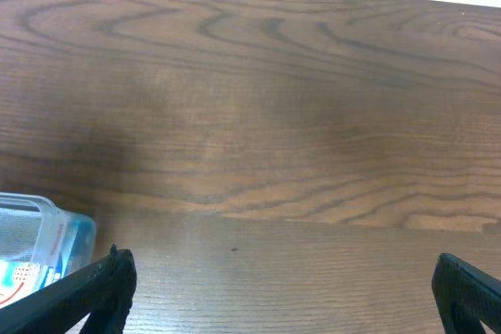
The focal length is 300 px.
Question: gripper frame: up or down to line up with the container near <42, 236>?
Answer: down

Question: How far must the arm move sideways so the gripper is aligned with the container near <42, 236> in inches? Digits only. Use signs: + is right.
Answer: -8.8

